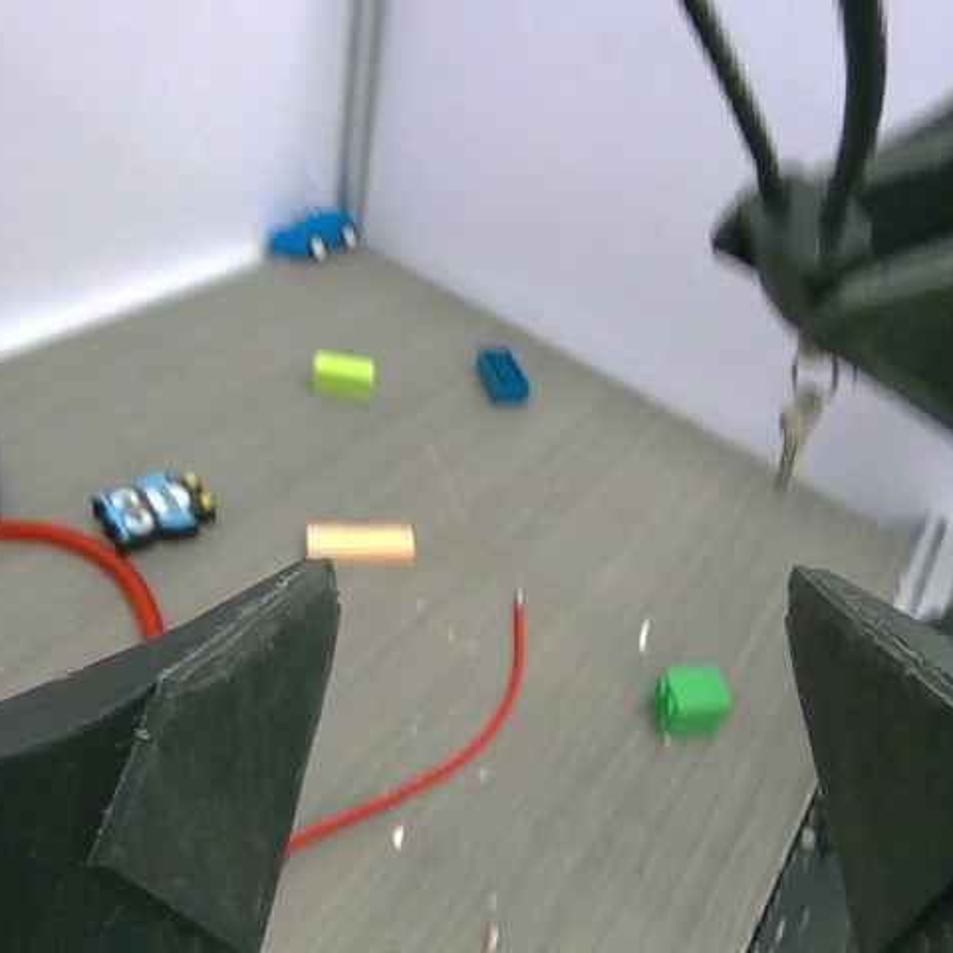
fingertips—the green block at 689,699 distance in millimetres? A rough figure will do. Say it as you would aloud. Four hundred thirty-three millimetres
